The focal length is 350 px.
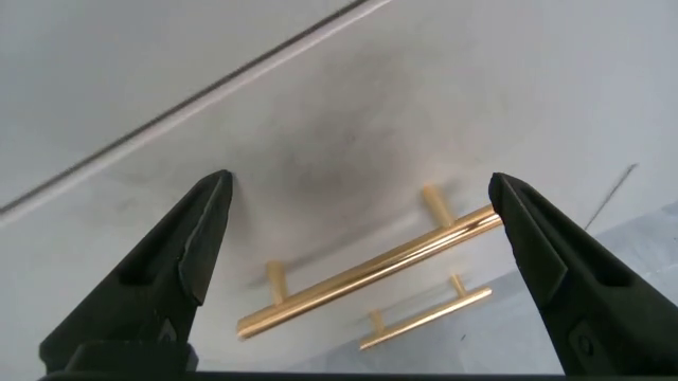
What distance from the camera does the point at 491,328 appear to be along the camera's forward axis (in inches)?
19.40

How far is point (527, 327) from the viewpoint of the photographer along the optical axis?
477 millimetres

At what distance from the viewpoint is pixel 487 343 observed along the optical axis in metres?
0.487

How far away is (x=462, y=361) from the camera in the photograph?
49.2 centimetres

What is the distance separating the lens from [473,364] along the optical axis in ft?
1.596

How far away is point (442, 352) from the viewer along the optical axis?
1.655 ft
